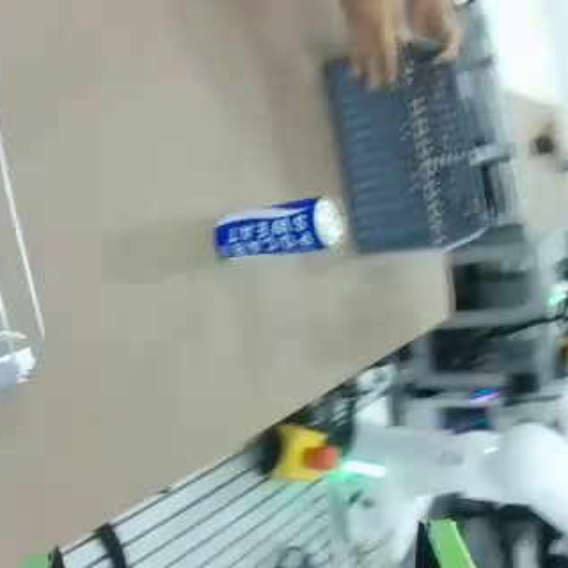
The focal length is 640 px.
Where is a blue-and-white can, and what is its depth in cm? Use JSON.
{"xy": [307, 224], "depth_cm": 60.0}
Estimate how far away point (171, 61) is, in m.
0.622
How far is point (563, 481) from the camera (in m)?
0.839
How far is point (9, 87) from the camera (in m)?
0.481
